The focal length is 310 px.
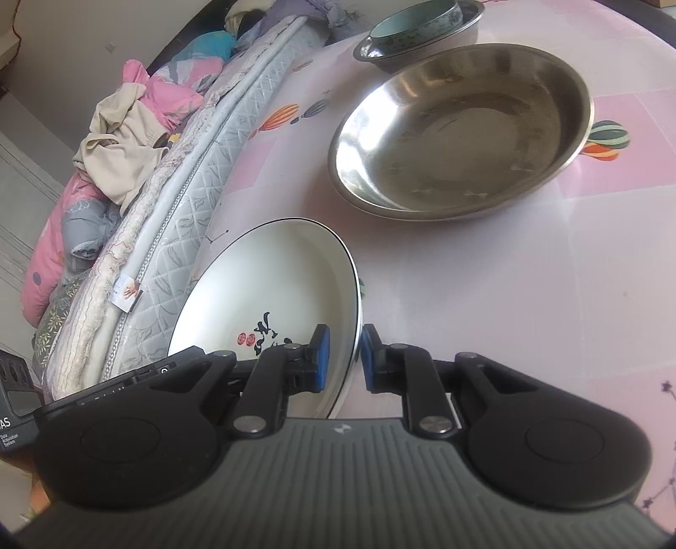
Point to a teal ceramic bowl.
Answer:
(413, 25)

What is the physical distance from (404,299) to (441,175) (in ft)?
0.305

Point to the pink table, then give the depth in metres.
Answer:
(507, 296), 0.146 metres

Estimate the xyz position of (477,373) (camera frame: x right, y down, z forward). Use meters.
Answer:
(0.036, 0.030, 0.075)

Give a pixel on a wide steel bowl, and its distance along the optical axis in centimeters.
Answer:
[464,136], 21.4 centimeters

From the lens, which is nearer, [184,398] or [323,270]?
[184,398]

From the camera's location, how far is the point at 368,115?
25.3cm

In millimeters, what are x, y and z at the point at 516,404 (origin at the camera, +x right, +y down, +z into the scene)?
(38, 32, 57)

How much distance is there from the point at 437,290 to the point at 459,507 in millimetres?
145

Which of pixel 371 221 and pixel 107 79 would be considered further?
pixel 107 79

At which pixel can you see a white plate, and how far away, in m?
[270, 286], 0.200 m

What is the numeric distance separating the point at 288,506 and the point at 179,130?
3.416 ft

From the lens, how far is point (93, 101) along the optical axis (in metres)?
2.035

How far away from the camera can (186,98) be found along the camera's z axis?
2.963 feet

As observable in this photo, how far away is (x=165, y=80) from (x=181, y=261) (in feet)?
2.660

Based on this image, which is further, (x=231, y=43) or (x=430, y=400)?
(x=231, y=43)

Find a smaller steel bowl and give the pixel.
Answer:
[469,25]

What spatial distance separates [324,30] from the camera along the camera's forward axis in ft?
4.333

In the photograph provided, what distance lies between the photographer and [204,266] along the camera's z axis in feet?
1.080

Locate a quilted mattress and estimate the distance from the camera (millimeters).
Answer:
(190, 190), 656 millimeters

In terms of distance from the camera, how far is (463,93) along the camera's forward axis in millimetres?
229

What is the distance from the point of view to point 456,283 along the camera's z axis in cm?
16.8

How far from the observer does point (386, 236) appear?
8.42 inches
